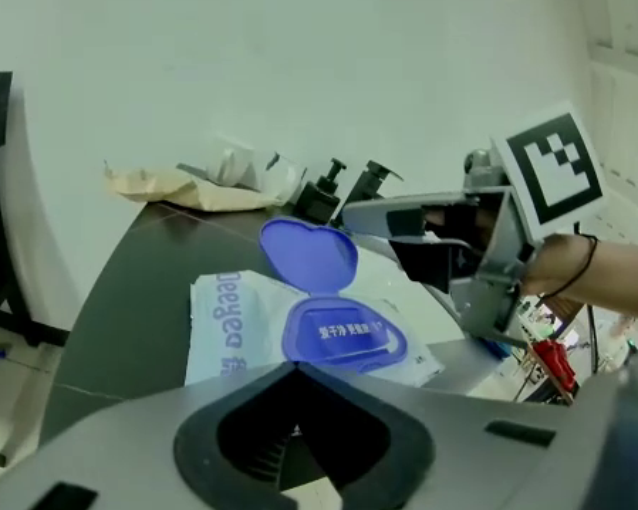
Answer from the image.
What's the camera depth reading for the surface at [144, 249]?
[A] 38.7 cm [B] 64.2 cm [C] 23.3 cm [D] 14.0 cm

[D] 14.0 cm

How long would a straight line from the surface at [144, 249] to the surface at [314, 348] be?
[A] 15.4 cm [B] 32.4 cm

[A] 15.4 cm

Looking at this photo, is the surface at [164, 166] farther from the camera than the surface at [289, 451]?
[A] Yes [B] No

[A] Yes

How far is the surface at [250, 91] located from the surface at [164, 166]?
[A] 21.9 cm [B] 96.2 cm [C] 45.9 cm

[A] 21.9 cm

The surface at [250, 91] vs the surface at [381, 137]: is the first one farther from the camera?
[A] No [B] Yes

[A] No

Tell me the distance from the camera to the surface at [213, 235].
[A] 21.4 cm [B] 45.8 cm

[A] 21.4 cm

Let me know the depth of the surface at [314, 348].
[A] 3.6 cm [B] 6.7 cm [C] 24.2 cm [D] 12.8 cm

[D] 12.8 cm

